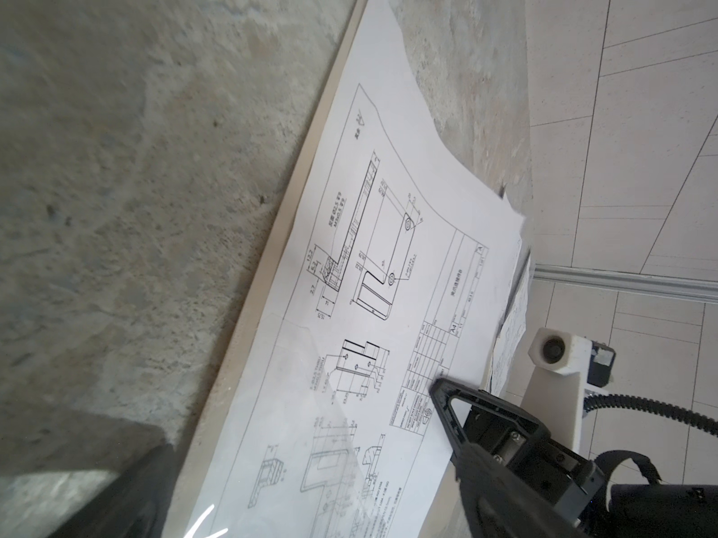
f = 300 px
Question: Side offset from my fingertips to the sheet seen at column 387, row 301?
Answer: 4.4cm right.

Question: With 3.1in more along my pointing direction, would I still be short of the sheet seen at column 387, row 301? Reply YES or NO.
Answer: YES.

